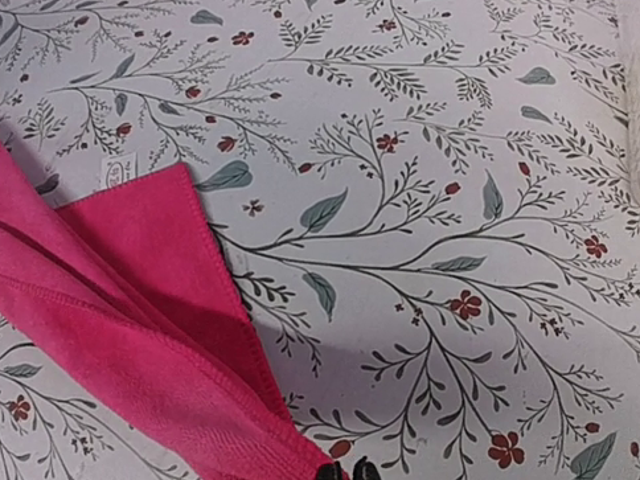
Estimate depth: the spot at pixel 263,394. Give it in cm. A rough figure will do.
~20 centimetres
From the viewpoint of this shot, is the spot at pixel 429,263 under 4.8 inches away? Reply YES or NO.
NO
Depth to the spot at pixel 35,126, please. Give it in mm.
~288 millimetres
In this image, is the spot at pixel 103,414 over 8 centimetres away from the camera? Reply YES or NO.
YES
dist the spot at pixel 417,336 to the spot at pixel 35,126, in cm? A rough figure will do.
~30 centimetres
